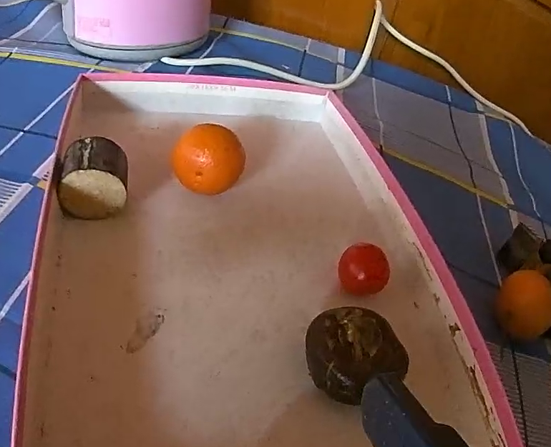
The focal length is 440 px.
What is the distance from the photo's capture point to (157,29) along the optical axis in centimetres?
34.6

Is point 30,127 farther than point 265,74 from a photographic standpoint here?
No

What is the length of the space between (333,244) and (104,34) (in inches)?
10.41

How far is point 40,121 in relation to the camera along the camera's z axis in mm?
268

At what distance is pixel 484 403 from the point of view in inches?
6.55

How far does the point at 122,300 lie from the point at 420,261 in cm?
14.8

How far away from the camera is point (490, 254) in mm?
291

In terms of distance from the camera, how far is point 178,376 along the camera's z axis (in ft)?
0.53

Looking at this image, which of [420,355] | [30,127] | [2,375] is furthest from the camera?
[30,127]

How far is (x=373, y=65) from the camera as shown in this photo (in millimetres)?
473

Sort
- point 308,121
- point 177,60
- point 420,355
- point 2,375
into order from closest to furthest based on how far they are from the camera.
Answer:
point 2,375, point 420,355, point 308,121, point 177,60

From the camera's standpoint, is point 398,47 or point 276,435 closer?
point 276,435

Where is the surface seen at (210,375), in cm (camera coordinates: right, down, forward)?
(-2.4, 6.0, 16.5)

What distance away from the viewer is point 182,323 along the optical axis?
179 mm

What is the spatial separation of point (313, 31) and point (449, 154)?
0.786 ft

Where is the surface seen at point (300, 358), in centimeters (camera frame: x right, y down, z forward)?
(1.2, 5.7, 18.2)

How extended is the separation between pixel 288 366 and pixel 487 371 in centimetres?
8.9

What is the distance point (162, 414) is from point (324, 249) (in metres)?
0.12

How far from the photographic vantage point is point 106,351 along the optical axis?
160 millimetres

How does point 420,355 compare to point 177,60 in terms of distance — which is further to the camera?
point 177,60

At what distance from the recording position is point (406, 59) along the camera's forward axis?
0.50 m

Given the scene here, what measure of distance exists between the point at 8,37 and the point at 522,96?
0.62m

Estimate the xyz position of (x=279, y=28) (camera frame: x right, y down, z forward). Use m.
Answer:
(0.014, -0.239, 0.509)
